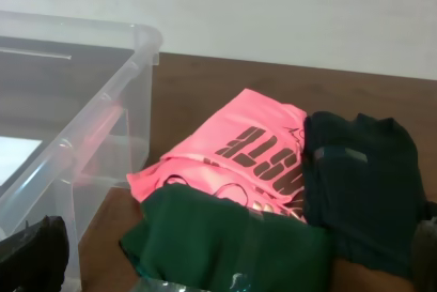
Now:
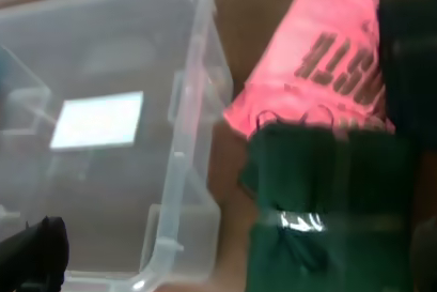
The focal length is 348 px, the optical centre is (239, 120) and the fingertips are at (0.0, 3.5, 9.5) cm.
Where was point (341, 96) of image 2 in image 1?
[260, 181]
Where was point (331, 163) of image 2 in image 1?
[239, 236]
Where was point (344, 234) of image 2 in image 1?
out of view
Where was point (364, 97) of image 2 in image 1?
[284, 188]
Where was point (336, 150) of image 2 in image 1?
[247, 225]
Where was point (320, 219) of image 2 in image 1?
out of view
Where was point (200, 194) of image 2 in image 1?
[70, 250]
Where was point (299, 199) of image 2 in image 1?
[192, 271]
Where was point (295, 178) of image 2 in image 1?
[193, 243]
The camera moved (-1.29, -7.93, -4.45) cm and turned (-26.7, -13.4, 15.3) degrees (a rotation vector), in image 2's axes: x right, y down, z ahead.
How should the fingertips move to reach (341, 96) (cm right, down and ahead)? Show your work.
In image 1: (260, 181)
Lens distortion: small
With the camera's turn undone = (260, 181) rotated by (26.7, 13.4, -15.3) degrees = (341, -5)
Disparity in y = -5 - 96 = -101 px
Pixels from centre = -5 - 120 = -125 px
Depth = (focal length * move down - pixels from centre * move ahead) / disparity = (348 * (-7.93) - (-125) * (-4.45)) / (-101) = (-2759.64 - 556.25) / (-101) = -3315.89 / (-101) = 32.8 cm
Right of the camera = (x - centre x) * depth / focal length = (341 - 239) * 32.8 / 348 = 9.6 cm
Down from the camera = (y - centre y) * depth / focal length = (96 - 120) * 32.8 / 348 = -2.3 cm
Offset = (right, down, depth) - fingertips = (9.6, -2.3, 32.8) - (0.0, 3.5, 9.5) = (9.6, -5.8, 23.3) cm
Between the fingers? no
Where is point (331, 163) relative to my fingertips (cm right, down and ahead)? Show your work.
In image 1: (239, 236)
Lens distortion: small
With the camera's turn undone = (239, 236) rotated by (26.7, 13.4, -15.3) degrees = (330, 56)
Disparity in y = 56 - 163 = -107 px
Pixels from centre = 56 - 120 = -64 px
Depth = (focal length * move down - pixels from centre * move ahead) / disparity = (348 * (-7.93) - (-64) * (-4.45)) / (-107) = (-2759.64 - 284.8) / (-107) = -3044.44 / (-107) = 28.5 cm
Right of the camera = (x - centre x) * depth / focal length = (331 - 239) * 28.5 / 348 = 7.5 cm
Down from the camera = (y - centre y) * depth / focal length = (163 - 120) * 28.5 / 348 = 3.5 cm
Offset = (right, down, depth) - fingertips = (7.5, 3.5, 28.5) - (0.0, 3.5, 9.5) = (7.5, 0.0, 19.0) cm
Between the fingers? no
